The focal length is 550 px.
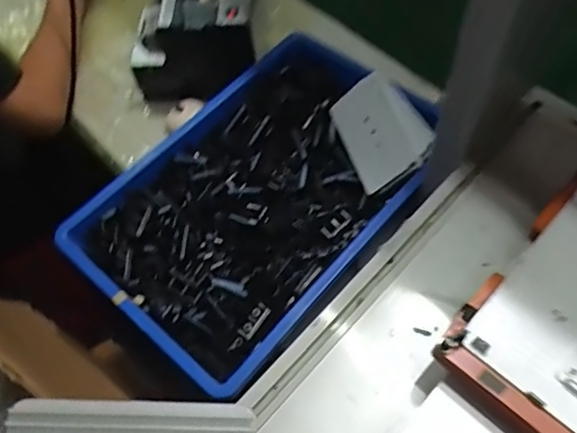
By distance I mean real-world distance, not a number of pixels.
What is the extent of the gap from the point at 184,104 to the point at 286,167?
0.195 meters

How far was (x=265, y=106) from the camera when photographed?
0.734 meters

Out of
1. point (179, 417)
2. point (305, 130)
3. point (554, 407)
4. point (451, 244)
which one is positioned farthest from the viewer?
point (305, 130)

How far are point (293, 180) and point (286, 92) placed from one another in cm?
12.6

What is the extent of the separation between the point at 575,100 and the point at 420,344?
603mm

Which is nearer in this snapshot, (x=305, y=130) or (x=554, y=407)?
(x=554, y=407)

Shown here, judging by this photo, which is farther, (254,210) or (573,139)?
(254,210)

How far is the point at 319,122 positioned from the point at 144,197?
0.250m

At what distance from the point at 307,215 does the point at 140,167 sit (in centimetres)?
21.7

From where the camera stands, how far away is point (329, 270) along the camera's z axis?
58.7 cm

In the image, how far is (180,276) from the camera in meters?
0.638

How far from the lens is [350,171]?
69.5 cm

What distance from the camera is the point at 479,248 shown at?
516 mm

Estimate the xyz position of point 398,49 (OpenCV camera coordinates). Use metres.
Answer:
(0.241, -0.367, 1.201)

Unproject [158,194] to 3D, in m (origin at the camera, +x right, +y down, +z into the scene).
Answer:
(-0.159, -0.027, 0.667)

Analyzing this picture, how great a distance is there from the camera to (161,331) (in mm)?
600

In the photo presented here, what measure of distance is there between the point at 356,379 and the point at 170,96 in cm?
54.0

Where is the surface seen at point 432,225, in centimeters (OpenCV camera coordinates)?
(13.9, 0.8, 52.7)

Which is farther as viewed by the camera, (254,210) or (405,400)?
(254,210)

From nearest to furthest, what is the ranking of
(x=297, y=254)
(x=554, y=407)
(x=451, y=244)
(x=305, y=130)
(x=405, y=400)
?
1. (x=554, y=407)
2. (x=405, y=400)
3. (x=451, y=244)
4. (x=297, y=254)
5. (x=305, y=130)

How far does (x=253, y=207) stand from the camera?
2.236ft

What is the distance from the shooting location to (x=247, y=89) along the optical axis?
0.741m

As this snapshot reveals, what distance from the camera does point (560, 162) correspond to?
0.555 metres
